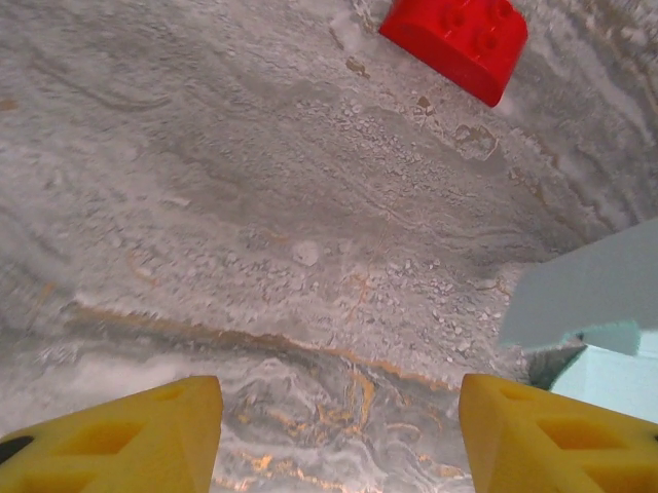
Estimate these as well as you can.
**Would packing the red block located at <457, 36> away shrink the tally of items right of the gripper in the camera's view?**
Yes

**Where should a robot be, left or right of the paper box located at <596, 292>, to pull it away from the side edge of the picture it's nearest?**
Left

